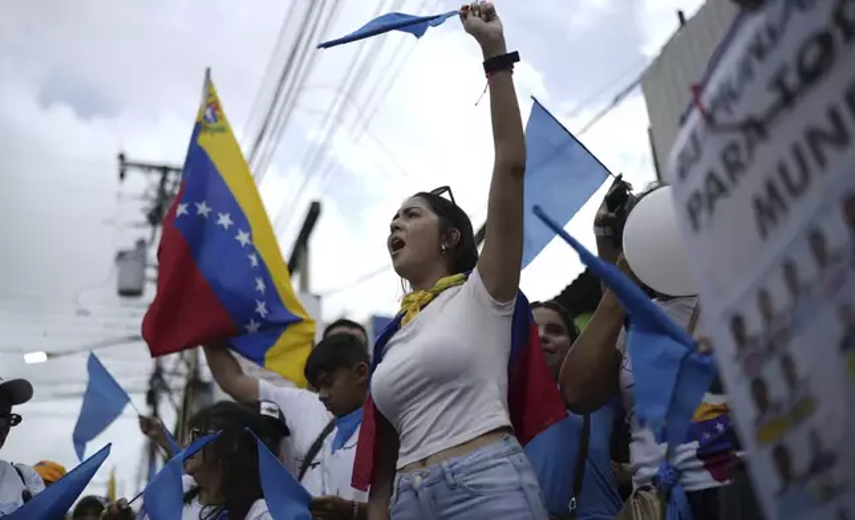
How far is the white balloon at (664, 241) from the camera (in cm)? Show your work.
Opposite edges: (659, 186), (687, 296)
Actual span ≈ 29.6 cm
Span in pixels = √((687 - 659)² + (296 - 186)²) = 114 px
Focal length ≈ 810 px
Depth = focal length × actual span / span in pixels = 810 × 29.6 / 114 = 210.3 cm
